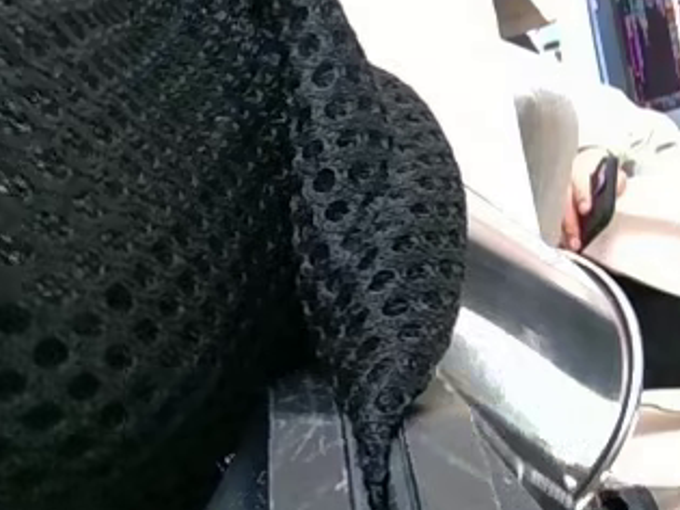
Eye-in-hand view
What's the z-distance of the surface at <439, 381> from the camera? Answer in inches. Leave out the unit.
3

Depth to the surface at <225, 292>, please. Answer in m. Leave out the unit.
0.08

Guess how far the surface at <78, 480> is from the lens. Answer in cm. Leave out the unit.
7

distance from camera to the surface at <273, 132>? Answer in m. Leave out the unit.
0.10

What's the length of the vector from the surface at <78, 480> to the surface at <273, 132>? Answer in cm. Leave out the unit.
5

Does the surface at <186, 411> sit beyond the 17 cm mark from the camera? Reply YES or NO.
NO

